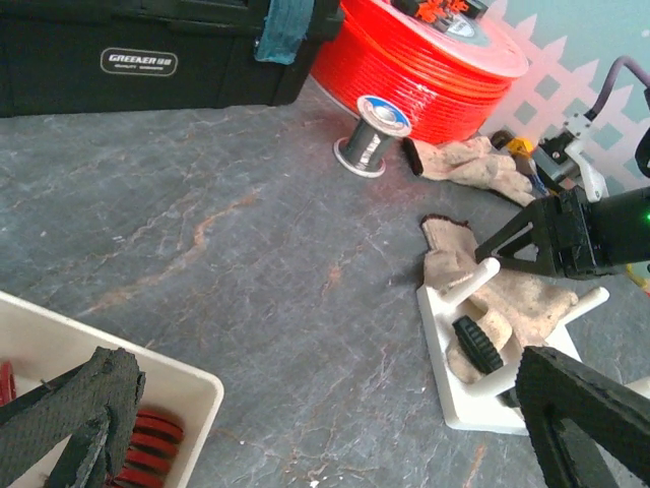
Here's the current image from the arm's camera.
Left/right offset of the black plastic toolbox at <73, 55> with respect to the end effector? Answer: Left: 0.195 meters
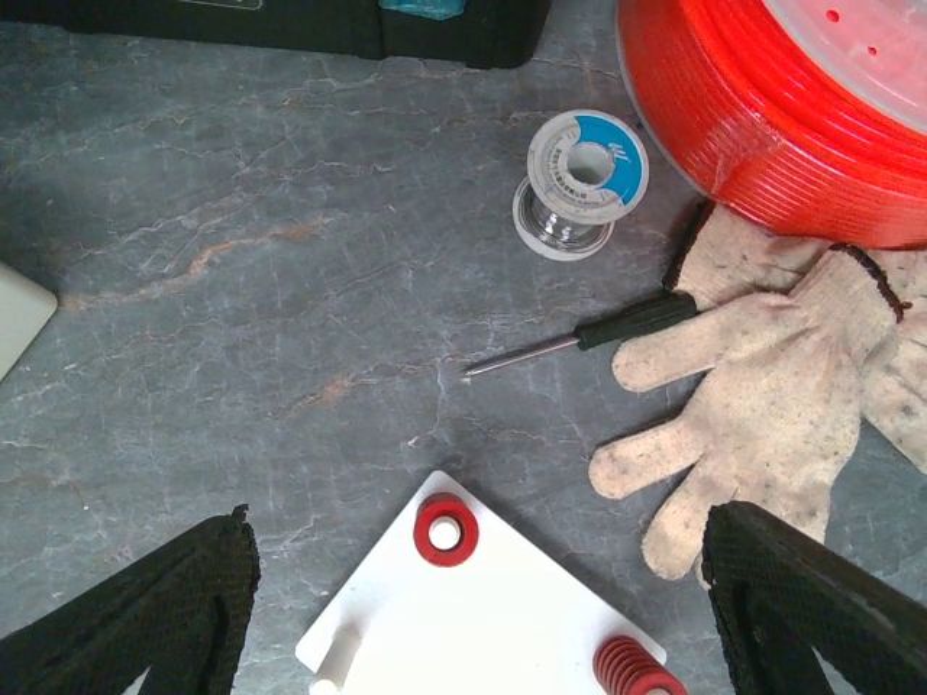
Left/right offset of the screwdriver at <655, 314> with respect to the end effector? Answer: Right: 0.109 meters
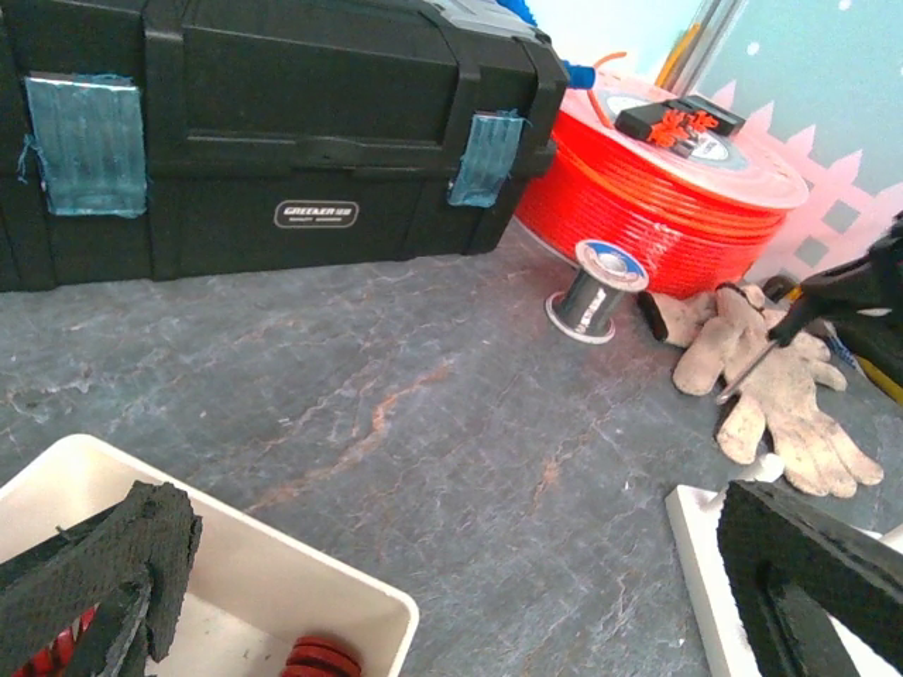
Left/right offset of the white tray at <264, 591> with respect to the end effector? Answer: Left: 0.079 meters
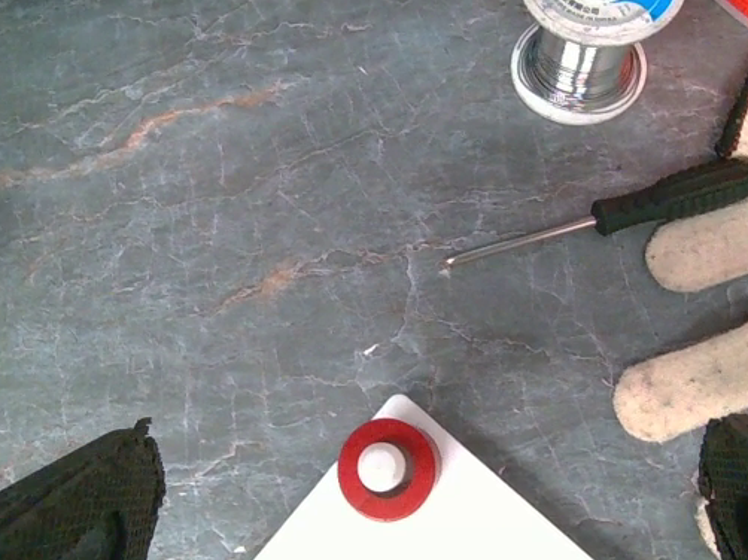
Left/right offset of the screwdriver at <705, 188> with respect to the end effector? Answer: Right: 0.121 meters
